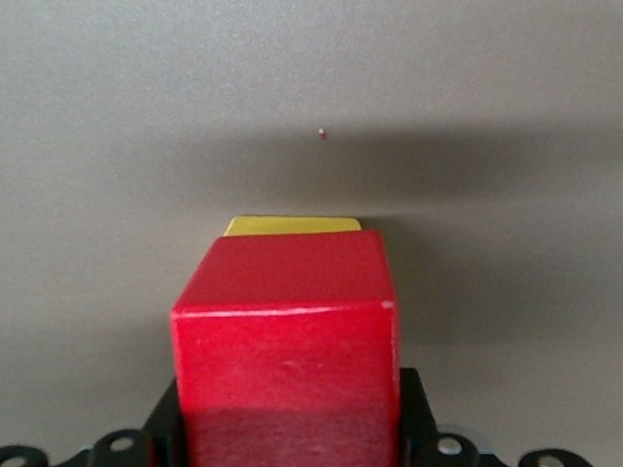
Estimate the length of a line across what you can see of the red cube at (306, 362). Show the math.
True size ~ 4.8 cm
Edge pixels: (176, 368), (397, 358)
Apparent size = sqrt((397 - 176)**2 + (368 - 358)**2) = 221 px
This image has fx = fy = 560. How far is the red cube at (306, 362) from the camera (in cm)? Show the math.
Distance = focal length * true size / apparent size = 560 * 4.8 / 221 = 12.2 cm
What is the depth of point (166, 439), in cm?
12.1
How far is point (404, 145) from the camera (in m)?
0.210
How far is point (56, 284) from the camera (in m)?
0.215
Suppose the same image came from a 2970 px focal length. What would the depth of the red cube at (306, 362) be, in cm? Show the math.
Distance = focal length * true size / apparent size = 2970 * 4.8 / 221 = 64.5 cm
